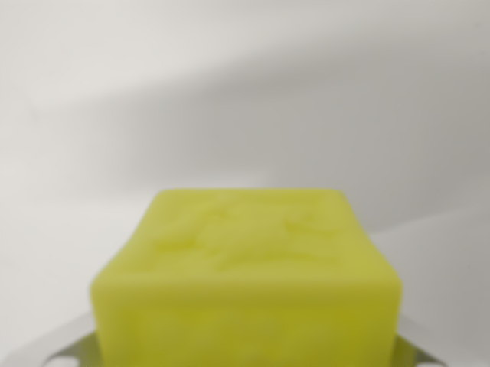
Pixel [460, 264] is 0.0 inches above the tabletop.
